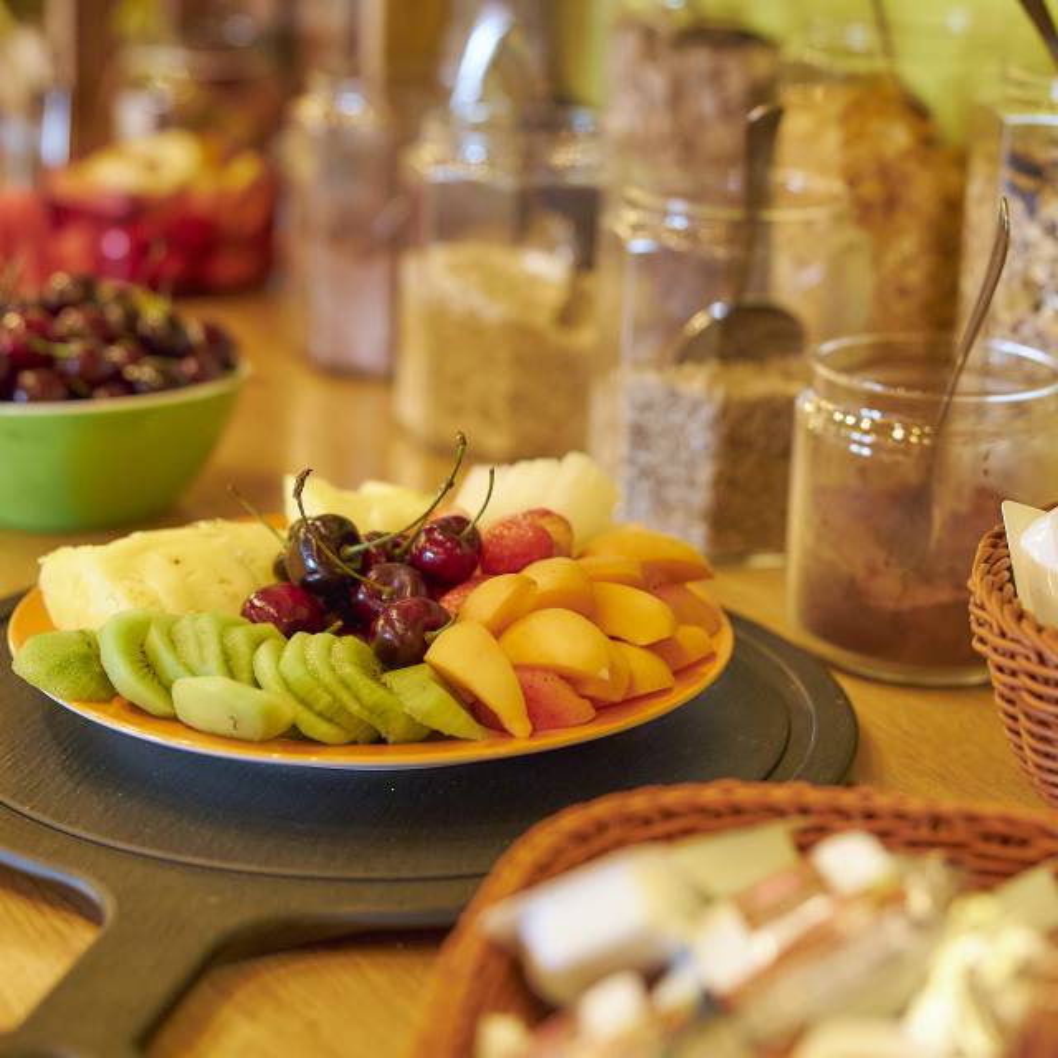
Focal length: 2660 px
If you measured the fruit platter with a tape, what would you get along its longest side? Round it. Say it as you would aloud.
twenty-seven centimetres
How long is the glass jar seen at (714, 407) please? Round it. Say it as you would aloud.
eighteen centimetres
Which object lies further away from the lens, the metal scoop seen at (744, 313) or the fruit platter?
the metal scoop
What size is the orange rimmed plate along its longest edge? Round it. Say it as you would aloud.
twenty-six centimetres
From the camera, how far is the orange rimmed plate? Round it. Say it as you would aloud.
ninety-seven centimetres
